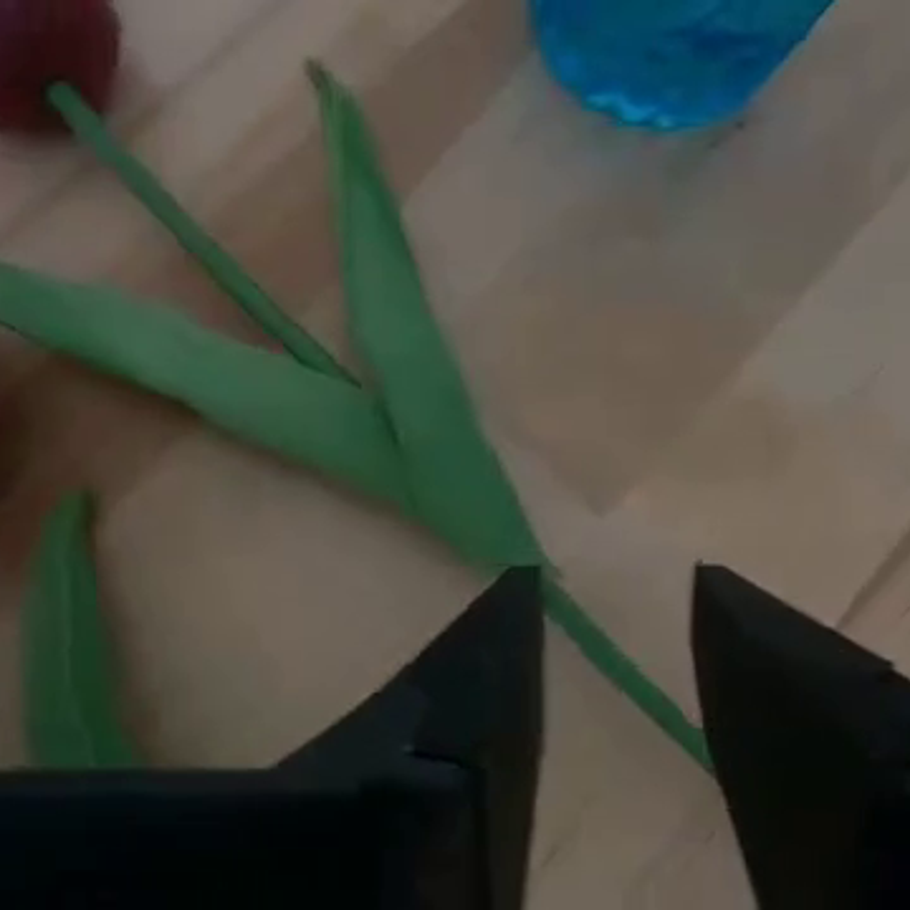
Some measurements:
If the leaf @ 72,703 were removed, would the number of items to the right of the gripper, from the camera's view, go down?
No.
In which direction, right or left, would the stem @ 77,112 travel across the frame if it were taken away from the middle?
Left.
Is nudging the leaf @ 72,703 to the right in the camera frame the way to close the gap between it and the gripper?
Yes.
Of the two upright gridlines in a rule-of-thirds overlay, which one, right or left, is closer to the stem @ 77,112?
Left.
